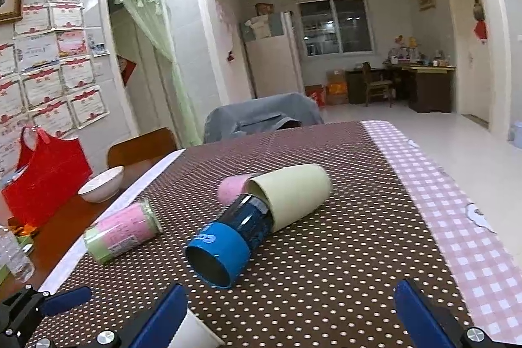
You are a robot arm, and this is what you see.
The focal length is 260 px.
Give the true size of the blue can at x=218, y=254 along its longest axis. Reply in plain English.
It's 0.119 m long.
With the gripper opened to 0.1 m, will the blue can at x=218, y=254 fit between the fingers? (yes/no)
yes
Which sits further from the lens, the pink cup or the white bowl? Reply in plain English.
It would be the white bowl.
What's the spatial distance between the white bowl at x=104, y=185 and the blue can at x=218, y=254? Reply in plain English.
0.569 m or so.
